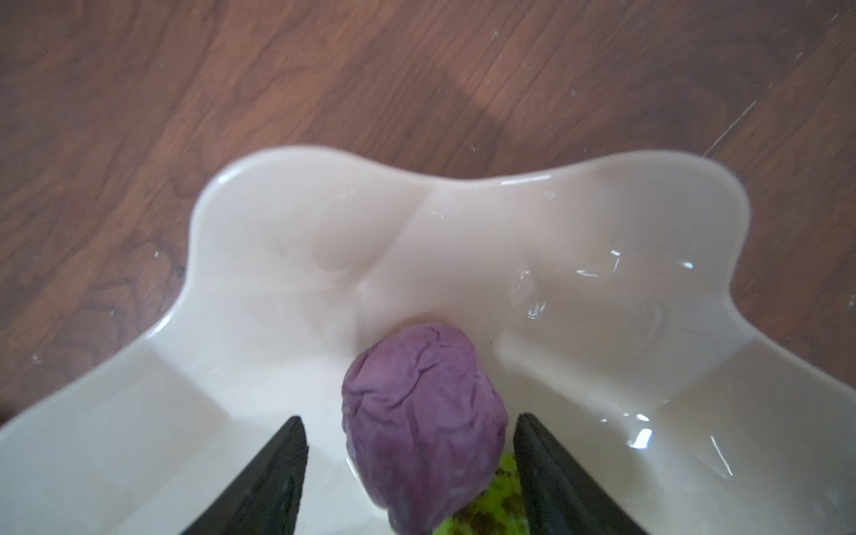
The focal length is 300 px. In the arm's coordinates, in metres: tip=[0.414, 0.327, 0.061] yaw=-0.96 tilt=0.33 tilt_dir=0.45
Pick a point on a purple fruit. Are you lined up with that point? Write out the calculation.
Purple fruit: pixel (423, 409)
Spot straight below the gripper: (419, 435)
Offset right in the image ~ 0.001 m
Offset up in the image ~ 0.012 m
Image right, in the arm's axes = (cos(yaw), sin(yaw)) = (cos(-0.96), sin(-0.96)) = (0.574, -0.819)
Image up, in the arm's axes = (-sin(yaw), cos(yaw)) = (0.819, 0.574)
Move = offset right * image right + offset up * image up = 0.001 * (0.574, -0.819) + 0.012 * (0.819, 0.574) = (0.010, 0.006) m
New position = tip + move = (0.414, 0.327) + (0.010, 0.006) = (0.424, 0.333) m
Length of the move = sqrt(0.010**2 + 0.006**2) = 0.012 m
Lined up (within 0.02 m)? 0.012 < 0.02, so yes
